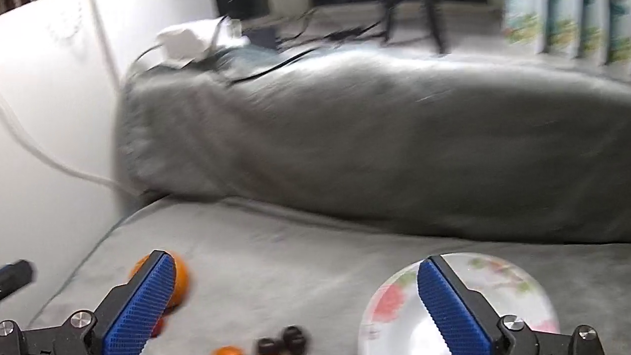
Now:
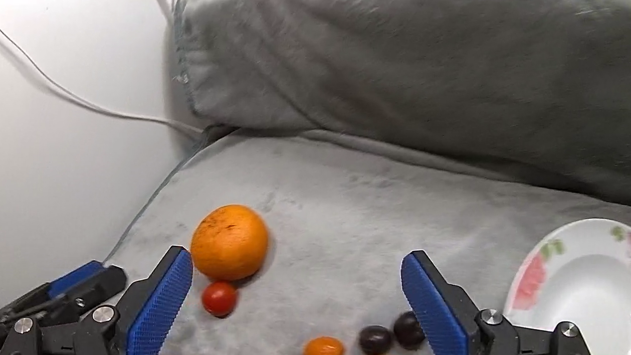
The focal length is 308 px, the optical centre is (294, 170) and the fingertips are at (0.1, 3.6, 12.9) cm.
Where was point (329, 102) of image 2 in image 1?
[239, 175]
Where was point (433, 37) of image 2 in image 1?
[309, 127]
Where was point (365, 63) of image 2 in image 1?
[263, 146]
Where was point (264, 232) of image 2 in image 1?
[186, 271]
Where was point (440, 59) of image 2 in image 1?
[316, 142]
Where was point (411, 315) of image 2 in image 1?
[294, 327]
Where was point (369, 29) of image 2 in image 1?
[265, 121]
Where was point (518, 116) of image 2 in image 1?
[380, 181]
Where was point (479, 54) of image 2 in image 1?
[345, 137]
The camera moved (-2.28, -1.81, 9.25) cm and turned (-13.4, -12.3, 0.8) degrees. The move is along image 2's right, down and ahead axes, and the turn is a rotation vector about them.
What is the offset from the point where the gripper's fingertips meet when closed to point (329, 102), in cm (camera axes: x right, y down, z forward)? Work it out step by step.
Match in image 1: (239, 175)
Lens distortion: small
With the camera's turn undone = (239, 175) rotated by (13.4, 12.3, -0.8) degrees = (305, 102)
Disparity in x = 305 - 329 = -24 px
Pixels from centre = 305 - 294 = 11 px
Depth = (focal length · move right - pixels from centre · move ahead) / disparity = (308 · (-2.28) - 11 · 9.25) / (-24) = (-702.24 - 101.75) / (-24) = -803.99 / (-24) = 33.5 cm
Right of the camera = (x - centre x) · depth / focal length = (329 - 294) · 33.5 / 308 = 3.8 cm
Down from the camera = (y - centre y) · depth / focal length = (102 - 170) · 33.5 / 308 = -7.4 cm
From the fingertips = (right, down, depth) - fingertips = (3.8, -7.4, 33.5) - (0.1, 3.6, 12.9) = (3.7, -11.0, 20.6) cm
Between the fingers? no
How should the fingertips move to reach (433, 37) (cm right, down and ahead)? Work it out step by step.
Match in image 1: (309, 127)
Lens distortion: too large to triangulate
Depth ≈ 20.0 cm
Right of the camera ≈ 10.5 cm
Down from the camera ≈ -10.0 cm
From the fingertips = (right, down, depth) - fingertips = (10.5, -10.0, 20.0) - (0.1, 3.6, 12.9) = (10.4, -13.6, 7.1) cm
Between the fingers? no
